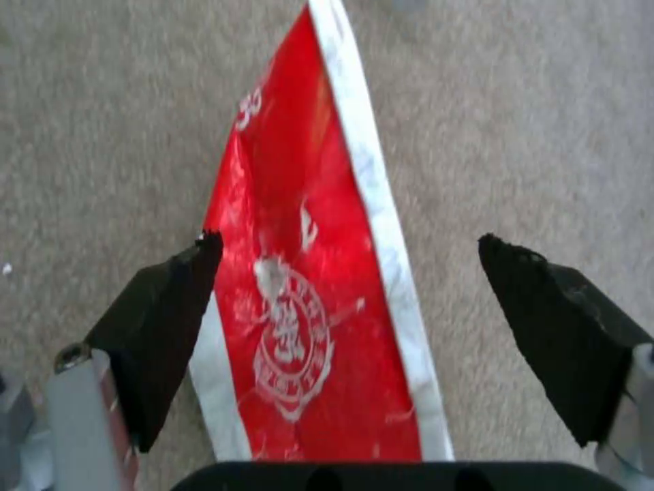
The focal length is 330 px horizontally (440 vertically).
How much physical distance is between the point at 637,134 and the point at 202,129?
454 mm

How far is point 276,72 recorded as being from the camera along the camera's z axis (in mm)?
126

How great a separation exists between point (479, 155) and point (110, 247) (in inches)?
9.39

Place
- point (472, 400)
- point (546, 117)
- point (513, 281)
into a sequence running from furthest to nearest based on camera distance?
point (546, 117) → point (472, 400) → point (513, 281)

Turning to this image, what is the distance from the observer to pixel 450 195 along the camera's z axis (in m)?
0.229

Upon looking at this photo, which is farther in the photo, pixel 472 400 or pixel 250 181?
pixel 472 400

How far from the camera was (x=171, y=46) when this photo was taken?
163 millimetres

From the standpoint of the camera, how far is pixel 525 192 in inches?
10.40

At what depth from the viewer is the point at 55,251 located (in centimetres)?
13.0

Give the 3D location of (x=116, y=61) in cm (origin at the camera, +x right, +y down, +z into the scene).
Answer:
(-9.7, -6.4, 15.1)

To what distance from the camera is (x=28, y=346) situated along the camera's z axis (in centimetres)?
12.2

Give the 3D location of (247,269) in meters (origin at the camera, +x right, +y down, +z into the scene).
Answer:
(-0.033, 0.007, 0.136)

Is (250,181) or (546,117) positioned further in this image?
(546,117)

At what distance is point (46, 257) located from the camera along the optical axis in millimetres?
128

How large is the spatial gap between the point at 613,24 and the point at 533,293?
449 millimetres

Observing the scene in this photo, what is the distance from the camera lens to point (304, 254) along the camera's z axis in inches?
4.79

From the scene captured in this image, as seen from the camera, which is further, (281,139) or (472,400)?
(472,400)

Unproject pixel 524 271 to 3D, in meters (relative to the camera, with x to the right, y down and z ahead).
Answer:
(0.060, 0.006, 0.100)

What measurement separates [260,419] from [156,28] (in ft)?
0.482

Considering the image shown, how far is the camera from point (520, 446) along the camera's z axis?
217mm

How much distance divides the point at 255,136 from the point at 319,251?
46 millimetres

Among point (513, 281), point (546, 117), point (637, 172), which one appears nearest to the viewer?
point (513, 281)

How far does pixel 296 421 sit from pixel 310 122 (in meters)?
0.086
